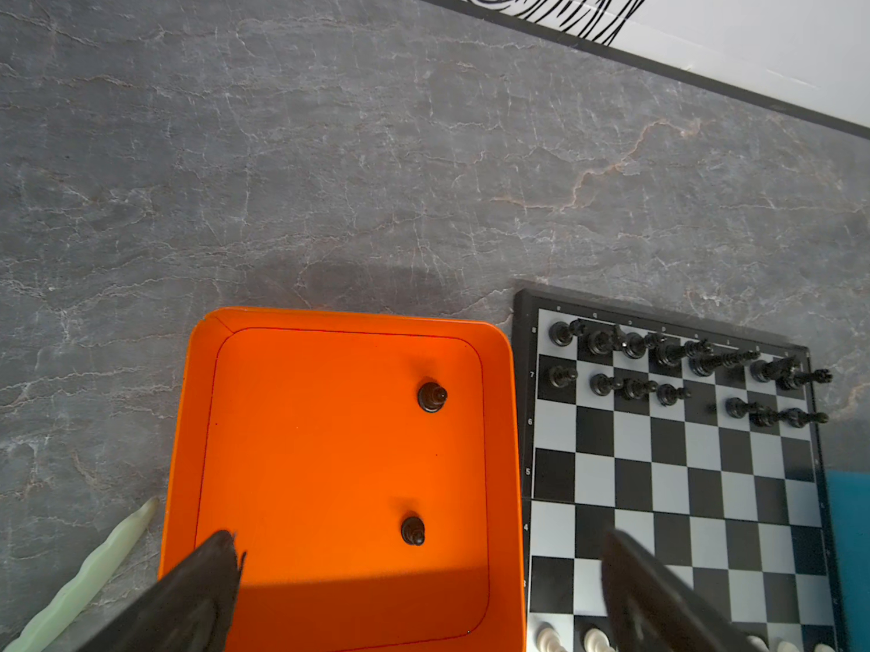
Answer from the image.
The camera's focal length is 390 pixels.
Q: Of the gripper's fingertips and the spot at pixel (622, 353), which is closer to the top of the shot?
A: The spot at pixel (622, 353).
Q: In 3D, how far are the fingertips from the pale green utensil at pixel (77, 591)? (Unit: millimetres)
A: 208 millimetres.
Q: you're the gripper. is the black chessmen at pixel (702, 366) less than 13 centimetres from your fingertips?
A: No.
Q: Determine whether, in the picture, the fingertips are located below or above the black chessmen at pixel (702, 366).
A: Below.
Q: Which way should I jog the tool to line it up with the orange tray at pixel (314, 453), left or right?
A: Left.
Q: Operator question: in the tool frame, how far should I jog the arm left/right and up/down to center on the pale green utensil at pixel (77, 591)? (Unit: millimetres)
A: 168 millimetres left, then 108 millimetres down.
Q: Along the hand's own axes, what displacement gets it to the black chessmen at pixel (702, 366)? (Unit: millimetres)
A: 225 millimetres right, then 78 millimetres down, then 199 millimetres forward.
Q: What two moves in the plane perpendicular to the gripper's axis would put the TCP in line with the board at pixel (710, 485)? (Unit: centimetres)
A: 22.4 centimetres right, then 14.9 centimetres down.
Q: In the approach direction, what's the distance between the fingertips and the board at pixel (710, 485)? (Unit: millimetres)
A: 153 millimetres.
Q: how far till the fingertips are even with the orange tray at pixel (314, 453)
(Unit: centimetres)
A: 13.3 centimetres.
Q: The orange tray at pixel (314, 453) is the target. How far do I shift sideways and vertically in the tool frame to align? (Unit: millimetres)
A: 67 millimetres left, then 97 millimetres down.
